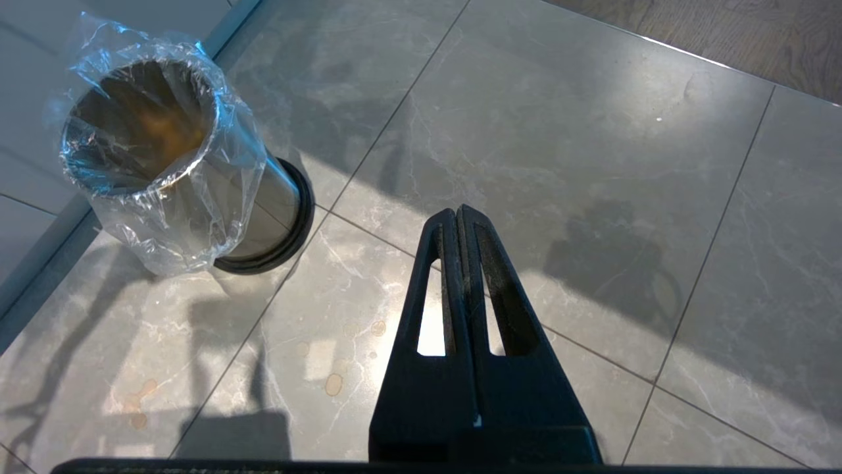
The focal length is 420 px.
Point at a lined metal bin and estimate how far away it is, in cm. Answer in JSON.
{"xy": [177, 164], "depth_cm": 49.3}
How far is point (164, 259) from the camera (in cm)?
52.2
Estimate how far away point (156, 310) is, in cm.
73.6
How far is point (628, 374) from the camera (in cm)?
63.9
